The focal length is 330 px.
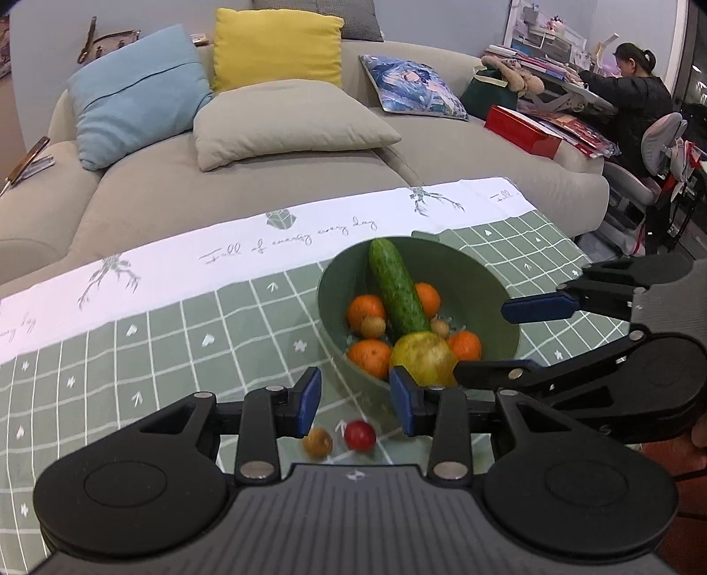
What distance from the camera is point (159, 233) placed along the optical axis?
1.558 ft

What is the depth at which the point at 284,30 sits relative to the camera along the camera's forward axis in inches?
31.26

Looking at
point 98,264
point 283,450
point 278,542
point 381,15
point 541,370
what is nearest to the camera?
point 278,542

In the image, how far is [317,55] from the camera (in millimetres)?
868

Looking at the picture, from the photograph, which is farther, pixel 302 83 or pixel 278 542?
pixel 302 83

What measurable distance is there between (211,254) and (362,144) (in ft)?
1.434

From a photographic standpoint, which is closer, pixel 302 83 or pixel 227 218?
pixel 227 218

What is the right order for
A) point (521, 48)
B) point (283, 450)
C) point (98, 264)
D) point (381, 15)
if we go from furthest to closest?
point (521, 48), point (381, 15), point (98, 264), point (283, 450)

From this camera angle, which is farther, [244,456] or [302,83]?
[302,83]

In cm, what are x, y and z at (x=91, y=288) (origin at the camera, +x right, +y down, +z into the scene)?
(-39.1, -1.0, 37.4)

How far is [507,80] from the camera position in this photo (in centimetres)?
98.4

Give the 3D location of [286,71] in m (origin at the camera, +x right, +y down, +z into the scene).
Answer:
(-0.217, -0.703, 0.848)

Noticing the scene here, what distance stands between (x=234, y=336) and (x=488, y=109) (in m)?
1.250

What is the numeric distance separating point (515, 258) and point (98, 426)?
2.035 feet

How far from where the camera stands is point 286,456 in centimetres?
26.3

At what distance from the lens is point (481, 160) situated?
0.788 meters

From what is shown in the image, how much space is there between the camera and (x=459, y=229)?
541 millimetres

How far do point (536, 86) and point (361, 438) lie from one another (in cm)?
143.1

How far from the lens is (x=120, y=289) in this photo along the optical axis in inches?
14.94

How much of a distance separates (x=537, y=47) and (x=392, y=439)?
212.4 centimetres

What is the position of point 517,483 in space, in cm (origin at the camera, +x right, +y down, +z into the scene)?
(3.2, 3.7, 5.1)

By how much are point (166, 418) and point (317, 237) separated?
1.403ft

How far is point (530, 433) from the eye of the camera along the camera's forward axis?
0.067 metres
